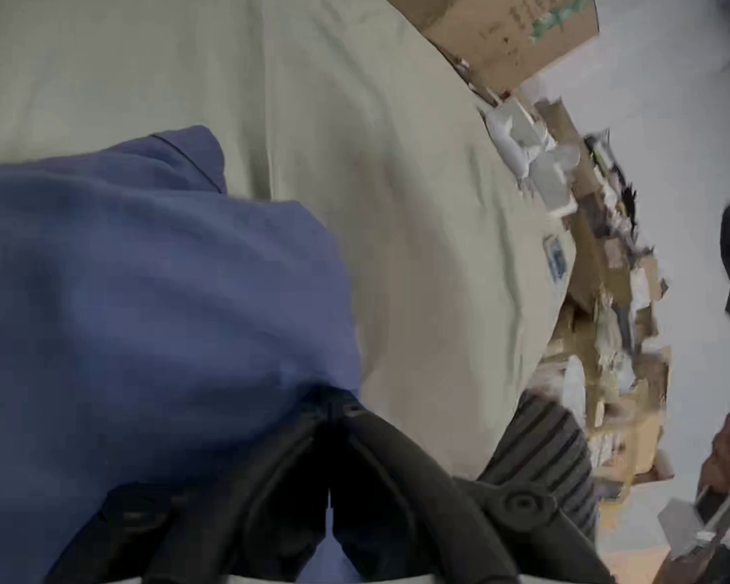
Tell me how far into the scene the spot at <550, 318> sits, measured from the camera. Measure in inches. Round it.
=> 14
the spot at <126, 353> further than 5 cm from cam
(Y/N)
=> Y
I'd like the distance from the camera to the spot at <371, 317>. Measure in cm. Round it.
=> 13
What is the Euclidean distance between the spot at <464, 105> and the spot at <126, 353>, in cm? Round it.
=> 48
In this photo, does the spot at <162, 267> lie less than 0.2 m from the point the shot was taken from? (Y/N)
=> Y
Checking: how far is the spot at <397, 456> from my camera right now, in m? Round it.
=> 0.07
